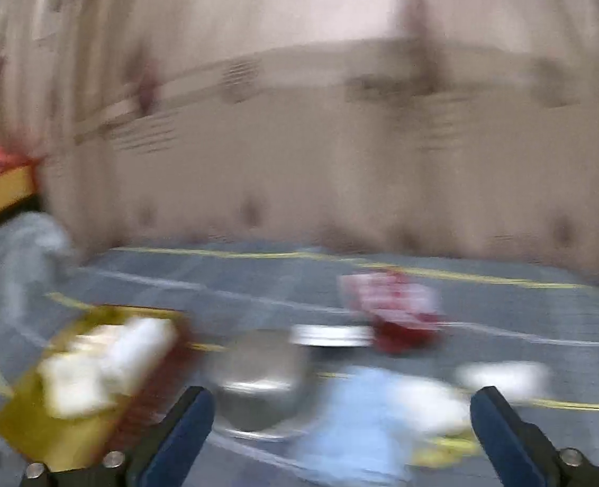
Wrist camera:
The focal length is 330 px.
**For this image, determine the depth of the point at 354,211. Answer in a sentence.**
Looking through the camera, the point at 354,211 is about 51.9 cm away.

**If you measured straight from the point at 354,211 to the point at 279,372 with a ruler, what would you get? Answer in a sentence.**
A straight line from the point at 354,211 to the point at 279,372 would be 32.1 cm long.

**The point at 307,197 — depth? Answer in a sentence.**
The depth of the point at 307,197 is 54.2 cm.

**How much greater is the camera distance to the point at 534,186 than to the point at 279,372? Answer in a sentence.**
The point at 534,186 is more remote from the camera than the point at 279,372 by 12.9 cm.

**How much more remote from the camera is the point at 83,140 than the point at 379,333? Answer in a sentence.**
Relative to the camera, the point at 83,140 is deeper than the point at 379,333 by 28.9 cm.

